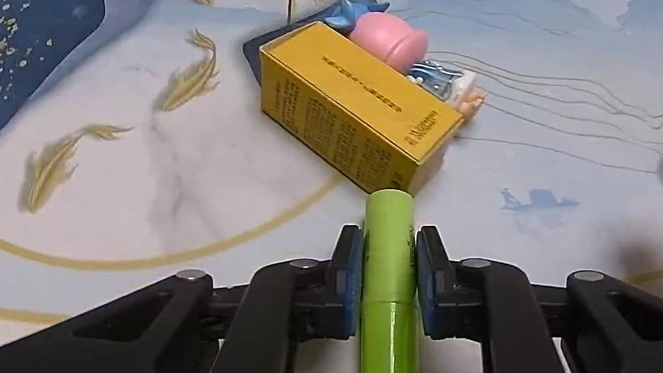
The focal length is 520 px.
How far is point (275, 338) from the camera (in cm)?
7.5
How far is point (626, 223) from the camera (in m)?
0.21
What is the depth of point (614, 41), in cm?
30.9
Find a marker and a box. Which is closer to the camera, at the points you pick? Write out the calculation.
Marker: pixel (387, 320), depth ~ 12.0 cm
Box: pixel (372, 123), depth ~ 17.5 cm
Compare the depths: 12.0 < 17.5
Answer: marker
